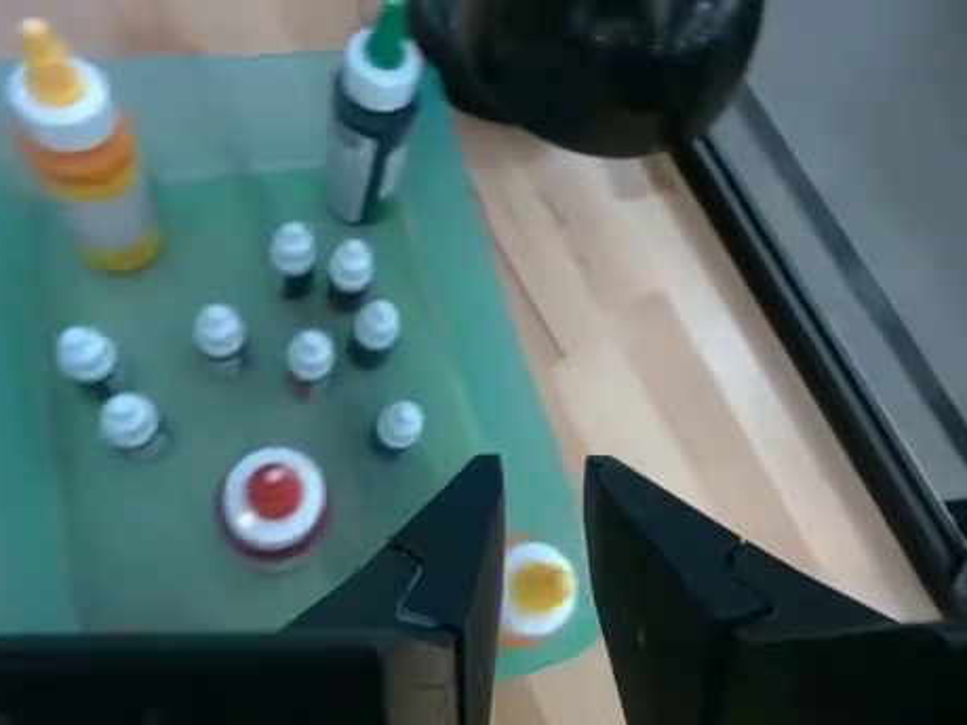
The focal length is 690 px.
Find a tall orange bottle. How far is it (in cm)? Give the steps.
Position in the image: (76, 133)
Edges: (35, 168), (126, 122)
Size in the image = √((126 − 35)² + (168 − 122)²) = 102 px
Real size ≈ 3.2 cm
Depth = focal length × real size / size in the image = 690 × 3.2 / 102 = 21.6 cm
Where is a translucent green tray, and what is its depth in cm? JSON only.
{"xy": [104, 557], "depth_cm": 25.9}
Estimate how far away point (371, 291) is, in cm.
32.4
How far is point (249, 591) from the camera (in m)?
0.269
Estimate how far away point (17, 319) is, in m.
0.275
